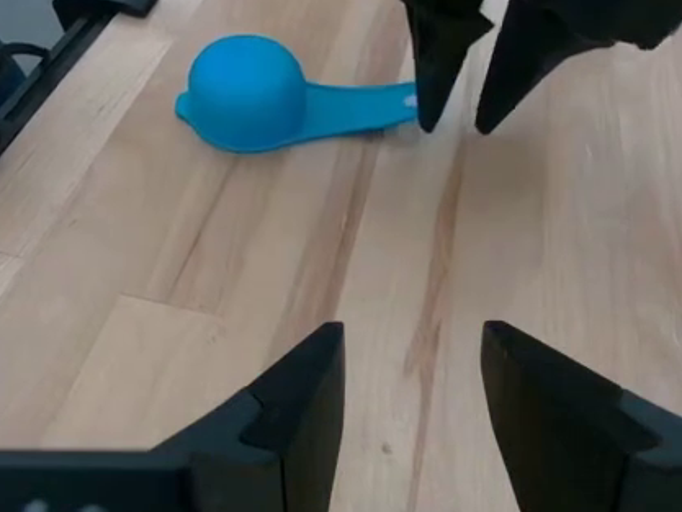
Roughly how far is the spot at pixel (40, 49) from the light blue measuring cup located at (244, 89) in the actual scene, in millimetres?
134 millimetres.
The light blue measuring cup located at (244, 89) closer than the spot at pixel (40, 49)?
Yes.
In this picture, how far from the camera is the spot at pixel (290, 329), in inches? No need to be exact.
9 inches.
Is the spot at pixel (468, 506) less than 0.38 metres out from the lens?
Yes.
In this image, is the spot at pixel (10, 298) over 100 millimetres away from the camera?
Yes.
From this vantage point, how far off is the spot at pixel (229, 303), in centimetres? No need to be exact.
23 centimetres.
